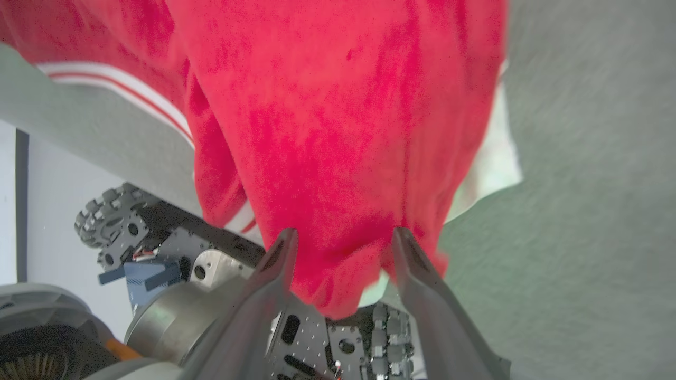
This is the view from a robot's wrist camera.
Please report the distance between the lens and the point at (x=544, y=269). 128 mm
Let me know the depth of the point at (x=450, y=67). 109 mm
Distance of the point at (x=610, y=18) from the lens? 96 mm
Of the point at (x=310, y=114) and the point at (x=188, y=146), which is a longer way from the camera? The point at (x=188, y=146)
How far does the point at (x=214, y=139) lie from the point of view of this shot? 150 mm
depth of the point at (x=479, y=87) 111 mm
How much is the distance from the point at (x=188, y=146) to the point at (x=310, y=114)? 96 mm
